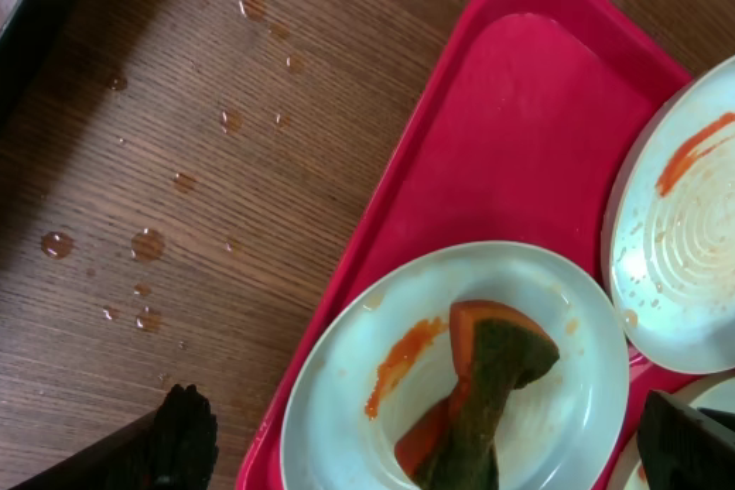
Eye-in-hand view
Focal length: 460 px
For reaching the plate near (559, 428), does the tray near (553, 82) go up or down in the picture?

Down.

Which lateral direction should the end effector move to line up with the tray near (553, 82)?

Right.

To line up with the plate near (559, 428), should the gripper slide right or left?

Right.

